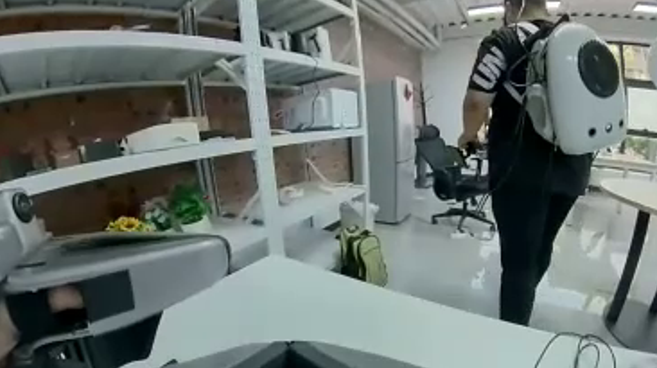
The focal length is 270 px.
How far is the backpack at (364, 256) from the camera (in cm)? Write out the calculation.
True span ≈ 28.4 cm
Edge pixels: (339, 258), (382, 255)
Apparent span = √((382 − 339)² + (258 − 255)²) = 43 px
Distance from the camera = focal length × true span / apparent span = 270 × 28.4 / 43 = 178.3 cm
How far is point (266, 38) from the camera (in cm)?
146.8
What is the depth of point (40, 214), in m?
1.04
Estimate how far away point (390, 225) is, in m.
2.79
